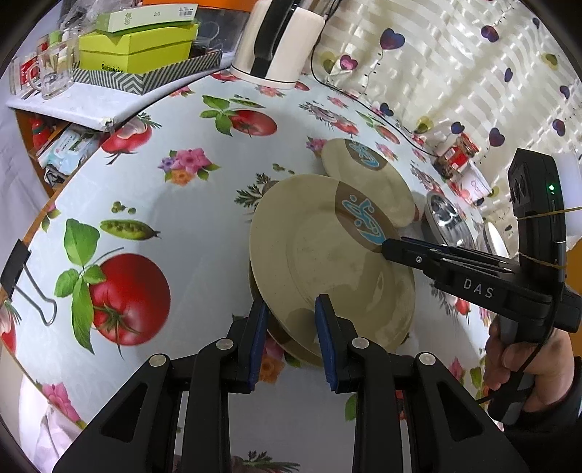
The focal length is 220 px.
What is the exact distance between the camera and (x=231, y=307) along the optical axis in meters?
0.149

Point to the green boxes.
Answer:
[138, 47]

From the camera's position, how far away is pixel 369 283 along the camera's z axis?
168 millimetres

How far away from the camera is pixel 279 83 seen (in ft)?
1.138

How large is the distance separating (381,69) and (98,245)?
0.645 m

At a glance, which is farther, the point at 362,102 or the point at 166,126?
the point at 362,102

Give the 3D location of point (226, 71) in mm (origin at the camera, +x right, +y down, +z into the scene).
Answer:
(-127, -350, 340)

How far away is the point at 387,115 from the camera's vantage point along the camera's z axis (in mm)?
530

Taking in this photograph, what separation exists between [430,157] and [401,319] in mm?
567

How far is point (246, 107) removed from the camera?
280 millimetres

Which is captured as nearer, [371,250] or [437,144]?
[371,250]

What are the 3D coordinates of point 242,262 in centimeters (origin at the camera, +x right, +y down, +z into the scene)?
(-3.6, 1.4, 16.9)

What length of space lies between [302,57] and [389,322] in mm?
456

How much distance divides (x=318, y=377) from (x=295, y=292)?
0.243 feet

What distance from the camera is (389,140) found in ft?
1.390

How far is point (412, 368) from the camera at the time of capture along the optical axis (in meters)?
0.065

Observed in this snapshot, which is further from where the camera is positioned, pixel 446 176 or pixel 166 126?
pixel 446 176

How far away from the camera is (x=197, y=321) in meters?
0.136
